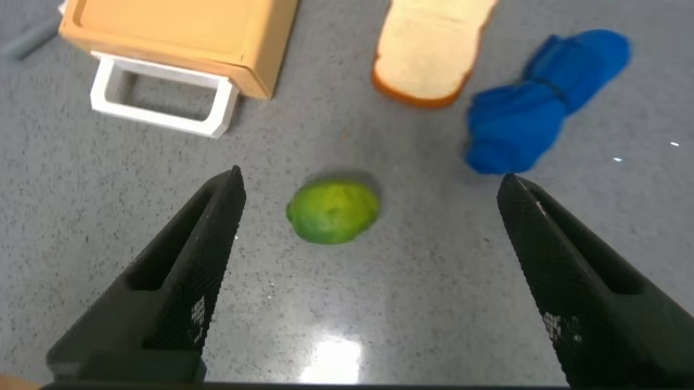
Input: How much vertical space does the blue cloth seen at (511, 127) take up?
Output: about 0.055 metres
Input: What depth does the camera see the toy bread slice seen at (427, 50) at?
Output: about 0.367 metres
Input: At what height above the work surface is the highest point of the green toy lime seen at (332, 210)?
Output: about 0.060 metres
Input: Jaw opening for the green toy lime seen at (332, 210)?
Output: about 0.058 metres
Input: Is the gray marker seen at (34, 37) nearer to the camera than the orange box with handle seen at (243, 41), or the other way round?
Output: the orange box with handle
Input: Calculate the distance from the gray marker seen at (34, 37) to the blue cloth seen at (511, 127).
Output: about 0.545 metres
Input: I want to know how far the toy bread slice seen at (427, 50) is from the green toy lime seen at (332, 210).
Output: about 0.200 metres
